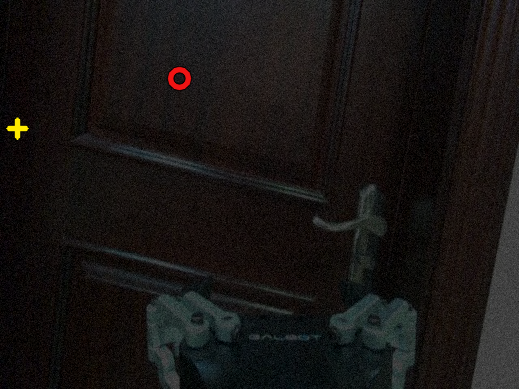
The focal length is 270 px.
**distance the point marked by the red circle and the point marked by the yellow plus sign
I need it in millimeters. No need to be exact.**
275 mm

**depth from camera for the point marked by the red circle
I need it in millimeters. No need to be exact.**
434 mm

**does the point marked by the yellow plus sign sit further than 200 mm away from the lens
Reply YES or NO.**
YES

